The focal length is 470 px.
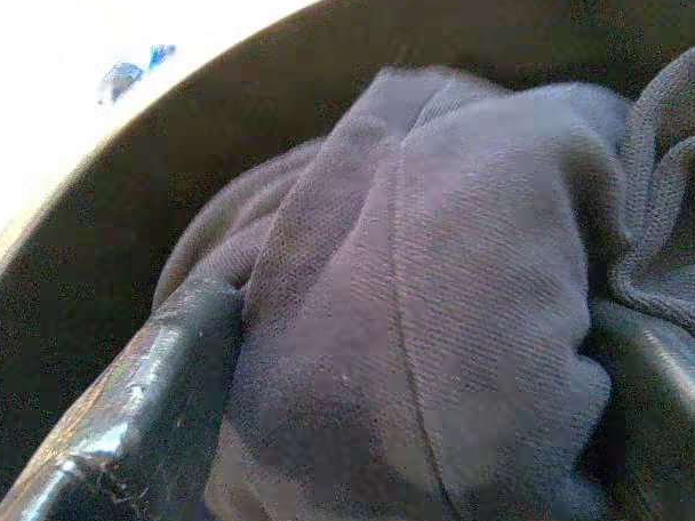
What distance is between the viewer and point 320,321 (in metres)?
0.080

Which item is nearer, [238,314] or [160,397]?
[160,397]

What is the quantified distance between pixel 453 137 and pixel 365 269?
1.17 inches

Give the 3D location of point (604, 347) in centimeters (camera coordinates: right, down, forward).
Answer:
(4.3, 1.5, 7.8)

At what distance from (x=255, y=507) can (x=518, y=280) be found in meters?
0.069

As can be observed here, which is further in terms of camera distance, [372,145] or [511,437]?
[372,145]

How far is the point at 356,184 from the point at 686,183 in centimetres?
6.2

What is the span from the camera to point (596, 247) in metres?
0.084

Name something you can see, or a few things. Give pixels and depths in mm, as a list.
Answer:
- dark garment [442, 275]: 69 mm
- grey-looking knit fabric [442, 331]: 67 mm

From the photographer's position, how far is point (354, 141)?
0.323 feet

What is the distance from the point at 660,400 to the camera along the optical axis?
0.211ft

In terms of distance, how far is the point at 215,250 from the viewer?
0.373 feet

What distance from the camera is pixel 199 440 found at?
74mm

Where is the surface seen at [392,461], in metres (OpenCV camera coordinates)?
(0.007, 0.031, 0.071)

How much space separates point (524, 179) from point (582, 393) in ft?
0.111

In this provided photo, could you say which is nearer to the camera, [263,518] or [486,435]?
[486,435]

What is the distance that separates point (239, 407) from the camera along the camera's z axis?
0.087 m

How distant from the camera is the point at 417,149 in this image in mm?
86
